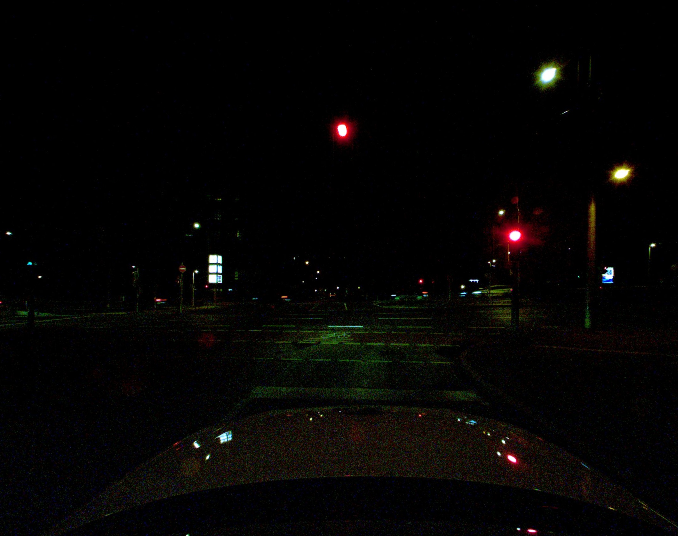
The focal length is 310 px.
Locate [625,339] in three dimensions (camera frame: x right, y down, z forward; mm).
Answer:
(7643, 1885, 7837)

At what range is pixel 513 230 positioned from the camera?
27.8 feet

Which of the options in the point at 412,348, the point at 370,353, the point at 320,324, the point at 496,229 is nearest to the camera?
the point at 370,353

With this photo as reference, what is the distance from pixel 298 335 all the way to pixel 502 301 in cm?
2362

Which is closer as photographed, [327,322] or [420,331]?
[420,331]

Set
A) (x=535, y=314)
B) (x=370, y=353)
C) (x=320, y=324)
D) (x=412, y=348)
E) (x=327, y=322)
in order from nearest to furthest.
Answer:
(x=370, y=353), (x=412, y=348), (x=320, y=324), (x=327, y=322), (x=535, y=314)

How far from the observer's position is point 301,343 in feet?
29.9

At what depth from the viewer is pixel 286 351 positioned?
25.9 feet

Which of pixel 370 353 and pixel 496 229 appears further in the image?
pixel 496 229

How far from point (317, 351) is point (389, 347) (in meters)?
1.99

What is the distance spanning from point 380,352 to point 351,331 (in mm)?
4079

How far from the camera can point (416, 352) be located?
7679 millimetres

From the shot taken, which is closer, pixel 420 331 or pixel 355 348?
pixel 355 348

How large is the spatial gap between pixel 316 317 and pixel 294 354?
33.6 ft

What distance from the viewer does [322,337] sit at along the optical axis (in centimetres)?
1006

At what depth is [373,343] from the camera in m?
8.98

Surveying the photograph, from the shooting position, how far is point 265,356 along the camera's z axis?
7352mm

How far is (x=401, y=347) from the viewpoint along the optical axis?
829 centimetres

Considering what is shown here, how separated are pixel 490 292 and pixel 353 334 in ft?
95.7

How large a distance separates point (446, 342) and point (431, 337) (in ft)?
2.76

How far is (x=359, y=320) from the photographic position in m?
15.8

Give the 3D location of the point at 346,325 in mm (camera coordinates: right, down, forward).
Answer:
(342, 2510, 13611)

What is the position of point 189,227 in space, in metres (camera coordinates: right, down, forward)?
(-28.90, -7.67, 62.24)
